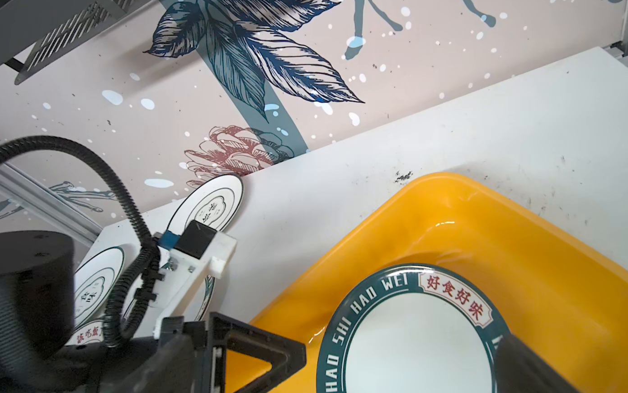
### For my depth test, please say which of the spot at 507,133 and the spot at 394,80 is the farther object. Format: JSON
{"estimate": "spot at 394,80"}

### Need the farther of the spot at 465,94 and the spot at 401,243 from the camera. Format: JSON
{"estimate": "spot at 465,94"}

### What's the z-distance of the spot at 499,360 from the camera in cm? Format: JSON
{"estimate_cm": 9.0}

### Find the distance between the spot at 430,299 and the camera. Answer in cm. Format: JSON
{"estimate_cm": 30.0}

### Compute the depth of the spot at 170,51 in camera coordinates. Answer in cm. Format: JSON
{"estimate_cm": 52.8}

